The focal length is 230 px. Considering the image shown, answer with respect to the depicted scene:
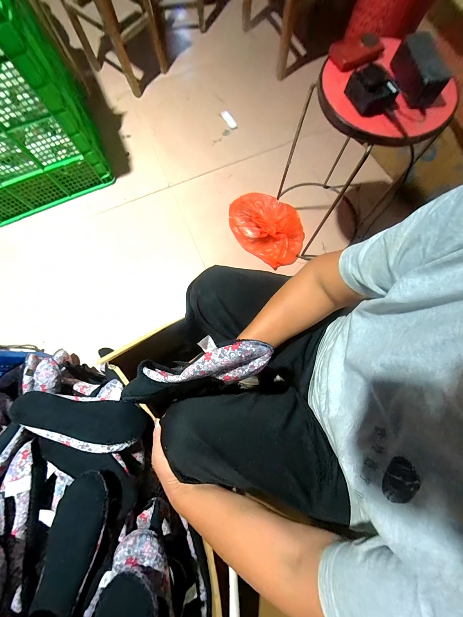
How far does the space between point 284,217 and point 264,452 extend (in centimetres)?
78.8

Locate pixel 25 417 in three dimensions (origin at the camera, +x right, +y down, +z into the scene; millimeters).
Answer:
(-417, 220, 471)

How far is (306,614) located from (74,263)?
50.33 inches

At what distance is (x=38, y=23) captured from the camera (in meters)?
0.75

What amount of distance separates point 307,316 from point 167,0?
97.80 inches

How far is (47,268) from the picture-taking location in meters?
1.04

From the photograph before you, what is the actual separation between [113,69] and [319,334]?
72.57 inches

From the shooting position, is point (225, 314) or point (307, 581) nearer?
point (307, 581)

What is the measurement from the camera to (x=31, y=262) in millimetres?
1017

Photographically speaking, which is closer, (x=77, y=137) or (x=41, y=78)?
(x=41, y=78)

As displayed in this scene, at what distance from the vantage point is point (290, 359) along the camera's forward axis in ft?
1.51

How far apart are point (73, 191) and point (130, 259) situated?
366 millimetres

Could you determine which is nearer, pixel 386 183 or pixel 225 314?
pixel 225 314

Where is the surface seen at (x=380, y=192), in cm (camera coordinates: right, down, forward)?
(68.4, -53.2, 106.9)

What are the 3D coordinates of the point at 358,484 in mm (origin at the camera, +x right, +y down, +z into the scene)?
(139, 192, 253)

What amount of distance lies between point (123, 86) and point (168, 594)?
1.91 metres

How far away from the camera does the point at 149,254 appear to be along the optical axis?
1.13 m

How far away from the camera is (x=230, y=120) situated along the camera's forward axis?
1.10 metres

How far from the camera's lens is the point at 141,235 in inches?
43.61

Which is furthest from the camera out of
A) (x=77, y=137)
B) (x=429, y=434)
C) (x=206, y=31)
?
(x=206, y=31)

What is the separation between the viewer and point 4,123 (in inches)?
29.79

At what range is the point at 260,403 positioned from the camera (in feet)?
1.40

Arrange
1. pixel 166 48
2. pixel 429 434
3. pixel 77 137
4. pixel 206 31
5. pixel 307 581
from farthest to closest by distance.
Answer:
1. pixel 206 31
2. pixel 166 48
3. pixel 77 137
4. pixel 307 581
5. pixel 429 434
